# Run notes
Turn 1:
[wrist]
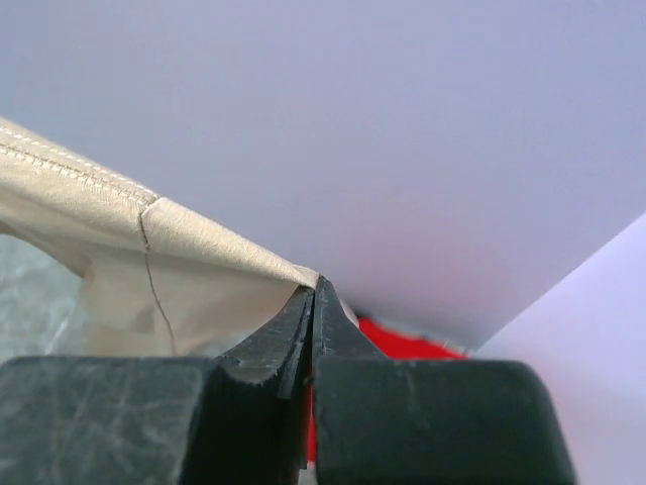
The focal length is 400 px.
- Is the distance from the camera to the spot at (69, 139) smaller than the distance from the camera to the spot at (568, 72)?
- no
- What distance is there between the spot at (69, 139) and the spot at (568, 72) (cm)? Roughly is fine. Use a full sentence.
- The spot at (69, 139) and the spot at (568, 72) sit about 62 cm from each other.
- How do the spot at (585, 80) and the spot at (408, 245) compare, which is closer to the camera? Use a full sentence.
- In the comparison between the spot at (585, 80) and the spot at (408, 245), the closer to the camera is the spot at (585, 80).
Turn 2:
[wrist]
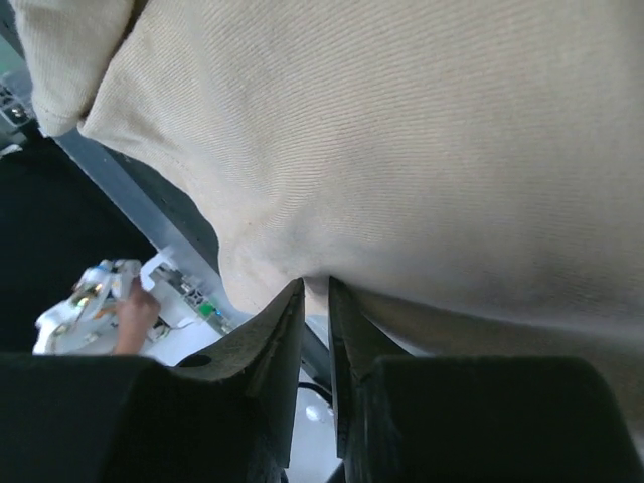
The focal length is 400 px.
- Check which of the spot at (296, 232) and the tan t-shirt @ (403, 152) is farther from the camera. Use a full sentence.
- Between the spot at (296, 232) and the tan t-shirt @ (403, 152), the one lying at greater depth is the spot at (296, 232).
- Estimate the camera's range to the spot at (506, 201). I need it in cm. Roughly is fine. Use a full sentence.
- Along the camera's viewing axis, the spot at (506, 201) is 7 cm out.
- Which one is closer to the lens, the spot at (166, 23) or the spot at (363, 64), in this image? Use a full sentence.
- The nearer to the camera, of the spot at (166, 23) and the spot at (363, 64), is the spot at (363, 64).
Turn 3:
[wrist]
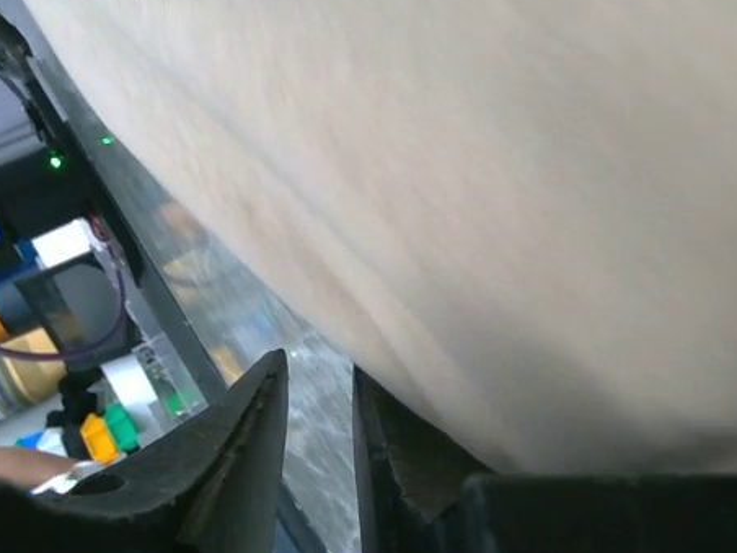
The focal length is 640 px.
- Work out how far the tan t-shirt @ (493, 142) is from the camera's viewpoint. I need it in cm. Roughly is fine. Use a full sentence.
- Relative to the camera, the tan t-shirt @ (493, 142) sits at a depth of 7 cm.
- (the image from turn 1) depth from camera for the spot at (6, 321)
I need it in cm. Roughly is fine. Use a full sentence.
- The camera is separated from the spot at (6, 321) by 60 cm.
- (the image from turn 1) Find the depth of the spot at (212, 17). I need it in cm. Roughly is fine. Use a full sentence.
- Looking through the camera, the spot at (212, 17) is about 38 cm away.
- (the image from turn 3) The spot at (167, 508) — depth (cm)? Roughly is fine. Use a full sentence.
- The picture puts the spot at (167, 508) at a depth of 6 cm.
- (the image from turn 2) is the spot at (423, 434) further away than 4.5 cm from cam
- no
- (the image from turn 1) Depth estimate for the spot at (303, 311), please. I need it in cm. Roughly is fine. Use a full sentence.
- Seen from the camera, the spot at (303, 311) lies at a depth of 11 cm.
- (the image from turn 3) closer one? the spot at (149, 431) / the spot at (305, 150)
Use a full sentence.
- Of the spot at (149, 431) and the spot at (305, 150), the lower depth value goes to the spot at (305, 150).
